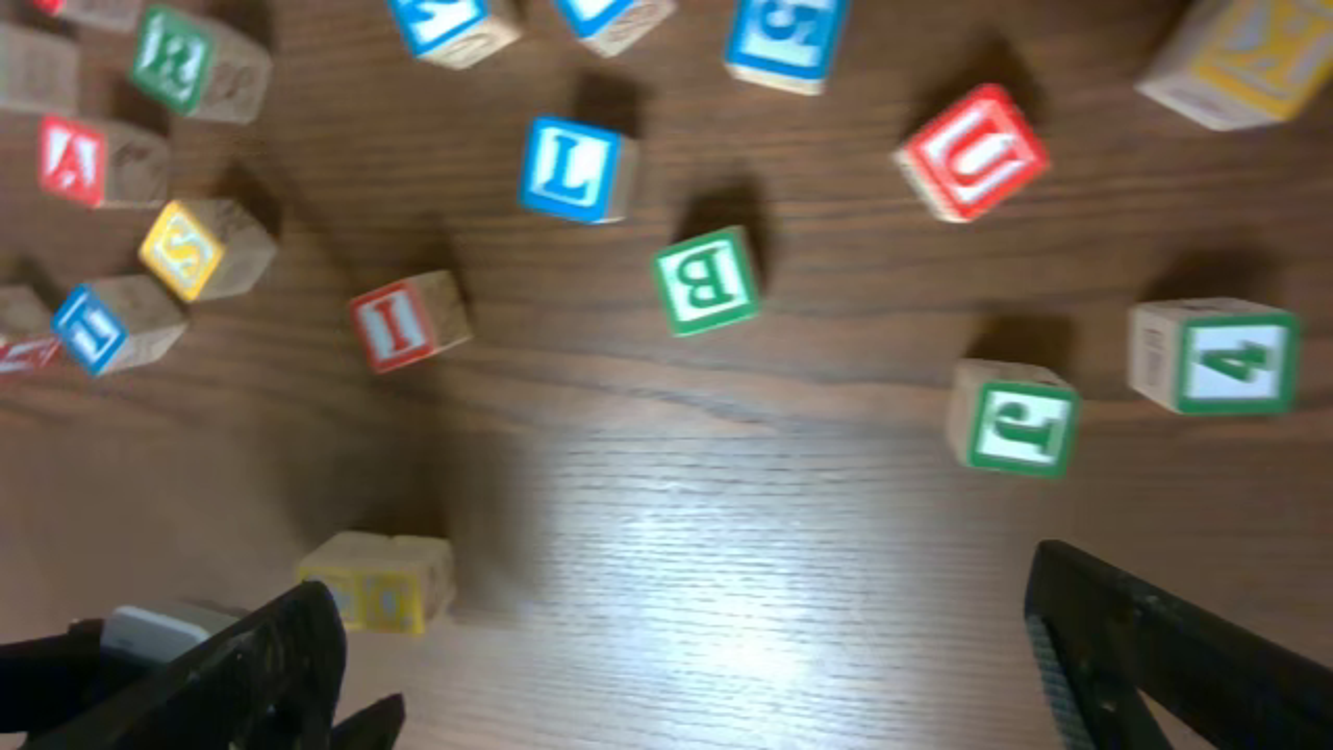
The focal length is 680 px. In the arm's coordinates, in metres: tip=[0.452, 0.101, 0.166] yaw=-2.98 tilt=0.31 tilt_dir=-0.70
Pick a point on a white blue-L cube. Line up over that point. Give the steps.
White blue-L cube: pixel (580, 163)
Where the gripper would land: (754, 377)
Error right in the image ≈ -0.057 m
Error up in the image ≈ 0.077 m
Image right, in the arm's axes = (cos(yaw), sin(yaw)) = (cos(-2.98), sin(-2.98)) = (-0.987, -0.161)
Image up, in the arm's axes = (-sin(yaw), cos(yaw)) = (0.161, -0.987)
Move = error right · image right + error up · image up = -0.057 · (-0.987, -0.161) + 0.077 · (0.161, -0.987) = (0.069, -0.067) m
New position = tip + move = (0.452, 0.101) + (0.069, -0.067) = (0.521, 0.034) m
Distance to move = √(0.069² + (-0.067)²) = 0.096 m
Lined up before the move (within 0.02 m)? 0.096 ≥ 0.02, so no
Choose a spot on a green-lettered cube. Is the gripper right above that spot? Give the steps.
Green-lettered cube: pixel (1215, 346)
Where the gripper would land: (754, 377)
Error right in the image ≈ 0.137 m
Error up in the image ≈ 0.022 m
Image right, in the arm's axes = (cos(yaw), sin(yaw)) = (cos(-2.98), sin(-2.98)) = (-0.987, -0.161)
Image up, in the arm's axes = (-sin(yaw), cos(yaw)) = (0.161, -0.987)
Move = error right · image right + error up · image up = 0.137 · (-0.987, -0.161) + 0.022 · (0.161, -0.987) = (-0.132, -0.044) m
New position = tip + move = (0.452, 0.101) + (-0.132, -0.044) = (0.320, 0.057) m
Distance to move = √((-0.132)² + (-0.044)²) = 0.139 m
Lined up (within 0.02 m)? 0.139 ≥ 0.02, so no
